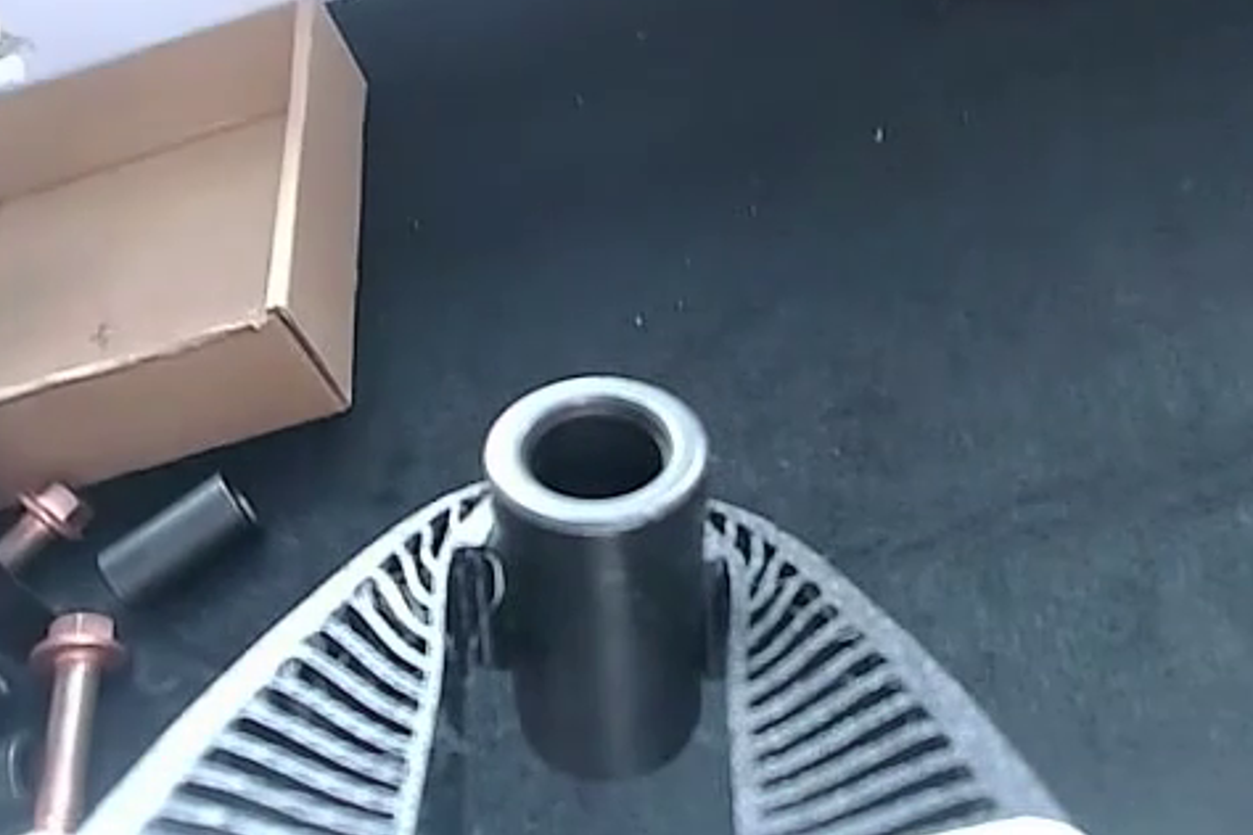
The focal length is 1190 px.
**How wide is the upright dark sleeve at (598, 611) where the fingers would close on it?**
About 0.019 m.

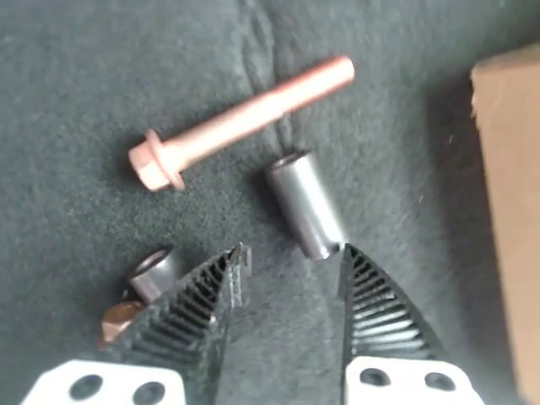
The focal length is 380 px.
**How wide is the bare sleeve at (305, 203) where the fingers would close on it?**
About 0.017 m.

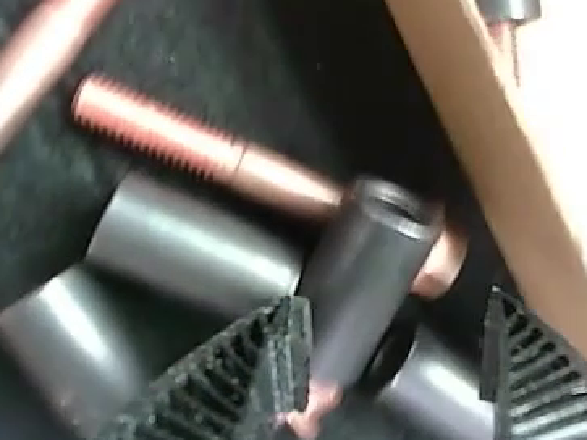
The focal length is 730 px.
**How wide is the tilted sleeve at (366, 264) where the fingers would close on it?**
About 0.017 m.

